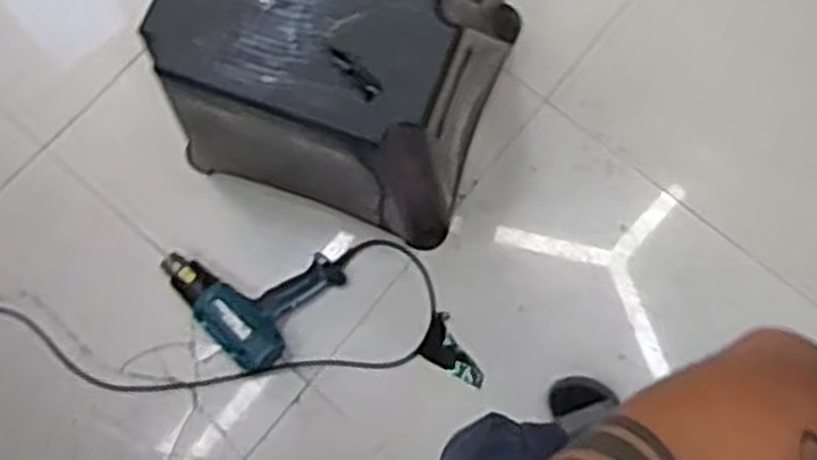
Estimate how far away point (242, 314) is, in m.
1.323
